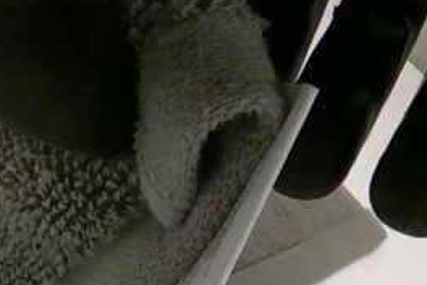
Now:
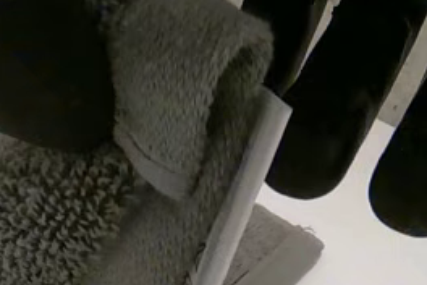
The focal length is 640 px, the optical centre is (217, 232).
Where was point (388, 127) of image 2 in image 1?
out of view
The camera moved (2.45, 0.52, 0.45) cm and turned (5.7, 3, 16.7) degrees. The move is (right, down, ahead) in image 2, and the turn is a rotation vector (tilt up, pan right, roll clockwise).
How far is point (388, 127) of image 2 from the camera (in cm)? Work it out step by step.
Match in image 1: out of view, so can't triangulate
Estimated depth: about 65.5 cm
